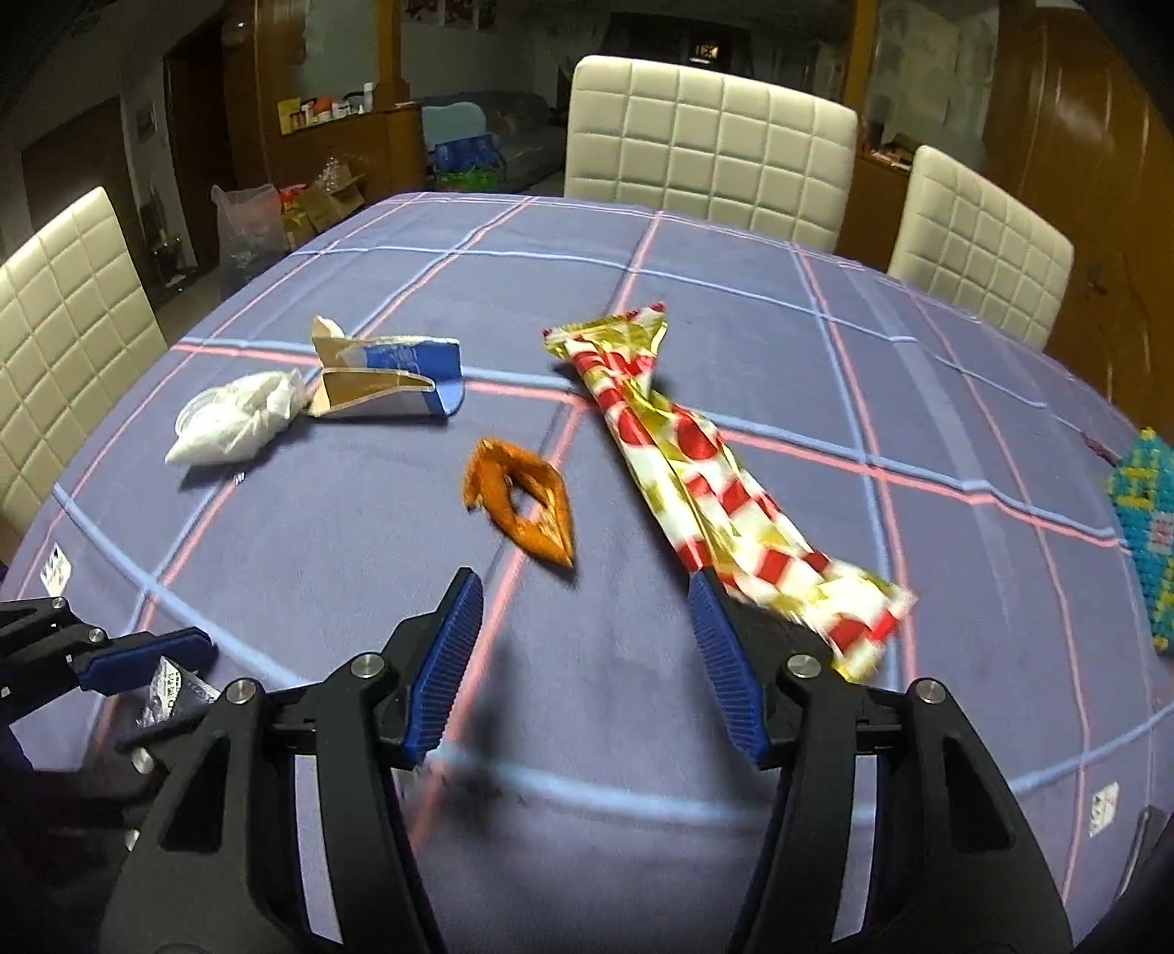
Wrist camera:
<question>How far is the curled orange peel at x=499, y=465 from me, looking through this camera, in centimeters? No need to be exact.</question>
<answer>It's about 17 cm away.</answer>
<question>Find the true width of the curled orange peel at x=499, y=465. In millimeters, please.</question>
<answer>I'd say 31 mm.</answer>
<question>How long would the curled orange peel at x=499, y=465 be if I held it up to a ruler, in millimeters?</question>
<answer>I'd put the curled orange peel at x=499, y=465 at 47 mm.</answer>
